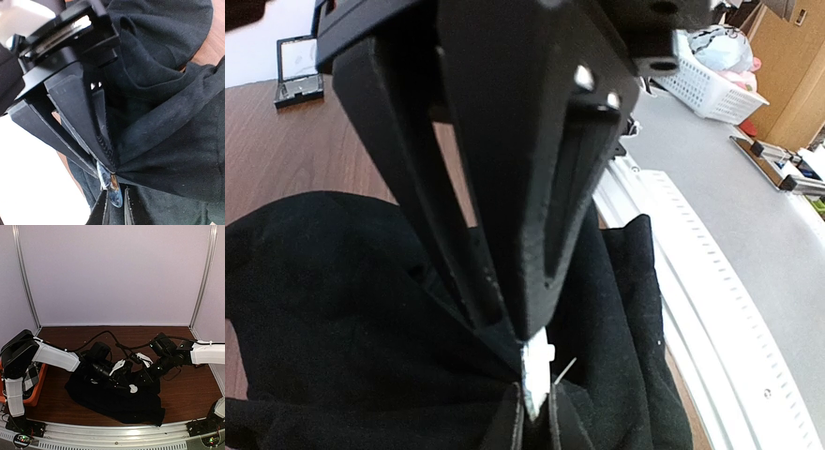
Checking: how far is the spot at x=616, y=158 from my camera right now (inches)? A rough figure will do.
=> About 14 inches
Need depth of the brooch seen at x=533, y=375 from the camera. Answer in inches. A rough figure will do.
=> About 3 inches
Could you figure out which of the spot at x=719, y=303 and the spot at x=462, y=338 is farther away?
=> The spot at x=719, y=303
